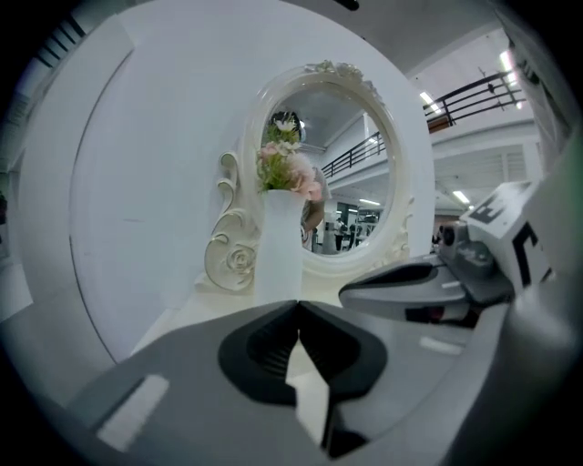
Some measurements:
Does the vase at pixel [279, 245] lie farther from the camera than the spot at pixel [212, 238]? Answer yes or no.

no

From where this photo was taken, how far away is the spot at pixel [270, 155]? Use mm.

180 mm

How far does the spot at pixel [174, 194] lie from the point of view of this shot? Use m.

0.285 m

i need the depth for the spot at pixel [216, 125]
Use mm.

288 mm

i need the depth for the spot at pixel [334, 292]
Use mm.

362 mm

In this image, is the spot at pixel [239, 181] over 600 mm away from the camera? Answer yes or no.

no

